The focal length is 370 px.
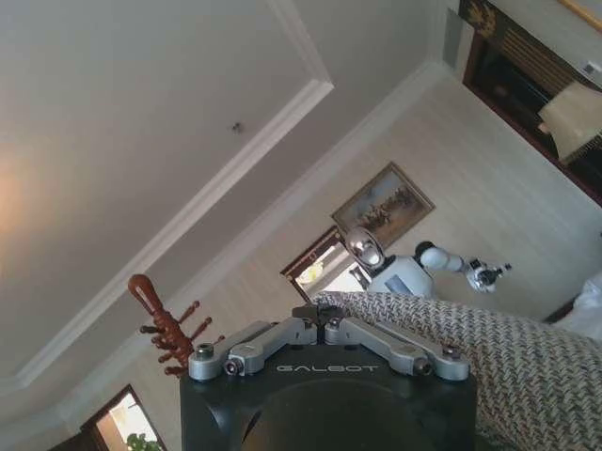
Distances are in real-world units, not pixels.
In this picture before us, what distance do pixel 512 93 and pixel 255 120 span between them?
2231 millimetres

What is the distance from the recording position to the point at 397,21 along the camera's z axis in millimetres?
2671

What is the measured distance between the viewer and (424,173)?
347.6 centimetres

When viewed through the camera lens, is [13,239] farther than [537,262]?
No

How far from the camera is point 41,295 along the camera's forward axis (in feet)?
8.962

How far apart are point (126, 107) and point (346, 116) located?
2.039 metres

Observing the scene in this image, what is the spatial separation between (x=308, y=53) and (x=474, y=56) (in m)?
1.441

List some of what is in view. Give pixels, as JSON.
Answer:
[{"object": "knit", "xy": [527, 366]}]

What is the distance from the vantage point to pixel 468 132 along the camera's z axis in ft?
11.067

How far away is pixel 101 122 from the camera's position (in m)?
1.876

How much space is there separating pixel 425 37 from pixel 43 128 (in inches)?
115.82

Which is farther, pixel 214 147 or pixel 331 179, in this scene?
pixel 331 179

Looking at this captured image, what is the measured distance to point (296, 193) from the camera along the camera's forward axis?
12.678 ft

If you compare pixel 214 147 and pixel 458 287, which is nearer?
pixel 214 147

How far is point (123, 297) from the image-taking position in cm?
332.5

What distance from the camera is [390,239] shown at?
3.518 m

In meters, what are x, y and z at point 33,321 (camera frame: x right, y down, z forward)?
(-2.122, 0.759, 2.948)

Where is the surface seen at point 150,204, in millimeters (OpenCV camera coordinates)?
(-1074, -174, 2717)
